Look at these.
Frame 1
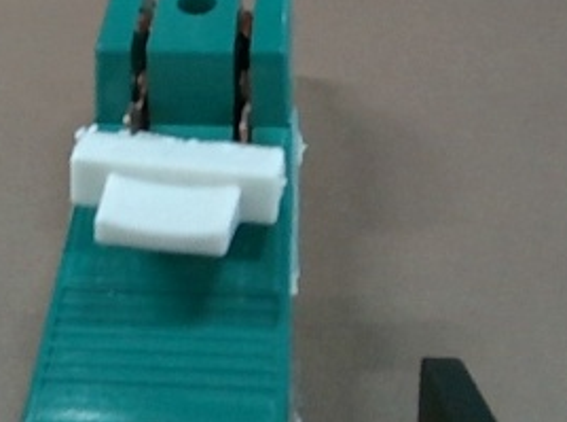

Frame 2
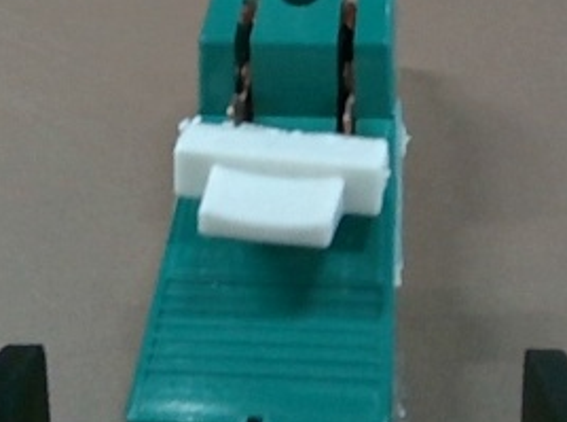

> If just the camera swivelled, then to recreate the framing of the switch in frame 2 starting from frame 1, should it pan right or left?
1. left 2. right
1.
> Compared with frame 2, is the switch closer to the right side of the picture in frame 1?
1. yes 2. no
2.
